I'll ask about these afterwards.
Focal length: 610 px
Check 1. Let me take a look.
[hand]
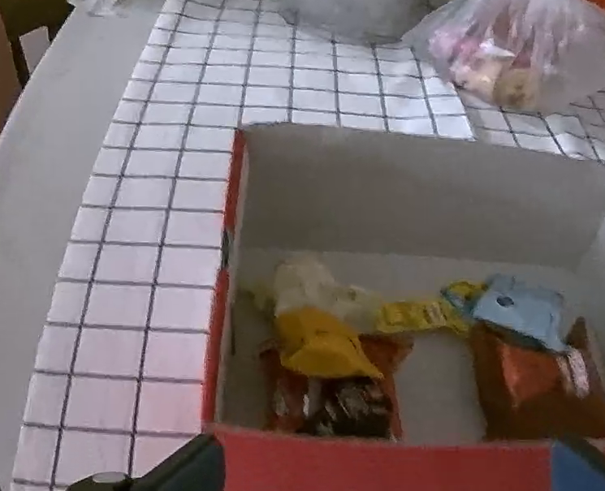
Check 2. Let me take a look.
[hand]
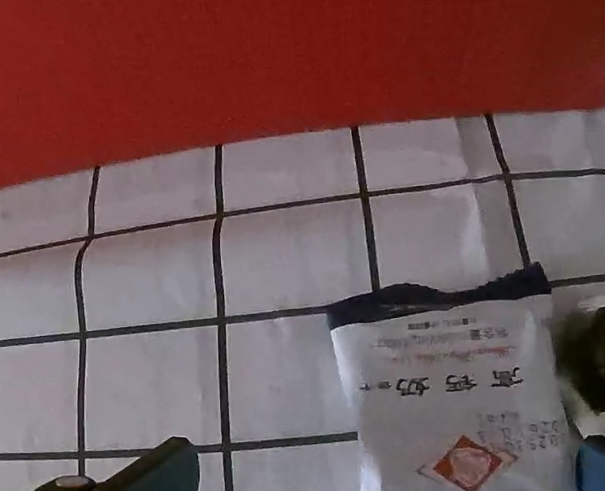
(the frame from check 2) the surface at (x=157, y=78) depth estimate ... 0.174 m
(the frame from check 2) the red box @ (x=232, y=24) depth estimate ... 0.156 m
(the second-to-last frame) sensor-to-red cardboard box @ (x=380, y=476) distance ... 0.272 m
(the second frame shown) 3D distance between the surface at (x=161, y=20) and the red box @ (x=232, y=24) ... 0.019 m
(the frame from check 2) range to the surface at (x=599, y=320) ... 0.160 m
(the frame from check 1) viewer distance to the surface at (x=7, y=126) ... 0.550 m
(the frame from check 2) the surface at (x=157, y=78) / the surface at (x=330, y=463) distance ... 0.122 m
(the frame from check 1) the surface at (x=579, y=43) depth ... 0.573 m
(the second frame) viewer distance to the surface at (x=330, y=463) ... 0.160 m
